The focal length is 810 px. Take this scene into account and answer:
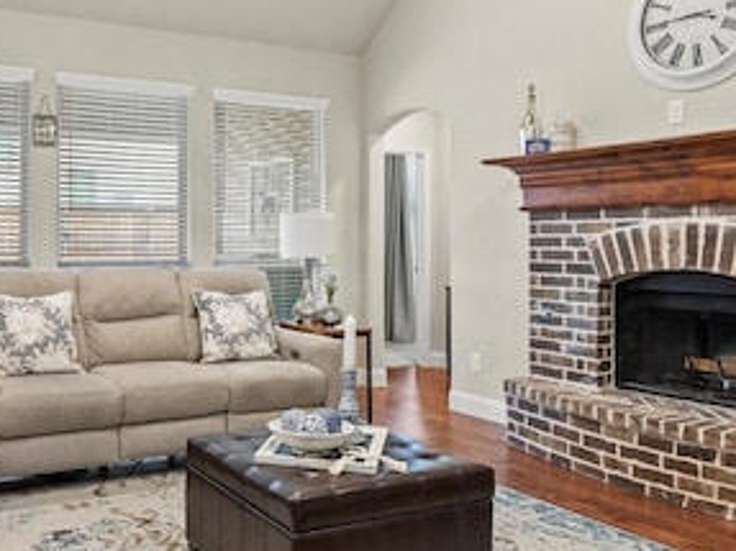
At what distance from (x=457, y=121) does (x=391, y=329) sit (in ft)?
10.5

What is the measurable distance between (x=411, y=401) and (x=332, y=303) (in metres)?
0.92

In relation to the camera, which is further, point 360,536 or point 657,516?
point 657,516

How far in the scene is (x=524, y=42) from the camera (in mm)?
5275

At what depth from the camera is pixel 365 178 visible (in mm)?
6682

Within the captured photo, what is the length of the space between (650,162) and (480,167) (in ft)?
4.29

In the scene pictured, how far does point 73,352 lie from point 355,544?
2079mm

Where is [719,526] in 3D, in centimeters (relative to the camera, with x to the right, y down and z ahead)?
(139, 103, 385)

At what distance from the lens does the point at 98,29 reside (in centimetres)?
531

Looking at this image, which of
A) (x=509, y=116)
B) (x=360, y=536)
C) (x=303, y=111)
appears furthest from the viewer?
(x=303, y=111)

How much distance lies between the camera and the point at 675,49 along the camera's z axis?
454 cm

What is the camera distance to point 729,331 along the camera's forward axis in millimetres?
4594

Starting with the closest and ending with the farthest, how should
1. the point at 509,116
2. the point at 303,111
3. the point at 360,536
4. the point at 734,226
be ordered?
the point at 360,536
the point at 734,226
the point at 509,116
the point at 303,111

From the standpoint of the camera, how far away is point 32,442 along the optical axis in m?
3.50

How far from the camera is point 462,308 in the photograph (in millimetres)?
5741

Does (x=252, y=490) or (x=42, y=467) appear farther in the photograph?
(x=42, y=467)

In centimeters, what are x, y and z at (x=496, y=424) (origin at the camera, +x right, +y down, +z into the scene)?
(75, 92, 547)

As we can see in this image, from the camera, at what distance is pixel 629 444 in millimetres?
4283

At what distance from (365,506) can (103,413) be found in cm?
167

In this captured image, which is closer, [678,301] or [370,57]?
[678,301]

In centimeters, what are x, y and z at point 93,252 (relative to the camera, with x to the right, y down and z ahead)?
(-191, -16, 543)

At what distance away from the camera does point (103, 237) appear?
5.47 metres

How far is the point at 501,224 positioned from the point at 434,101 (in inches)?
42.7
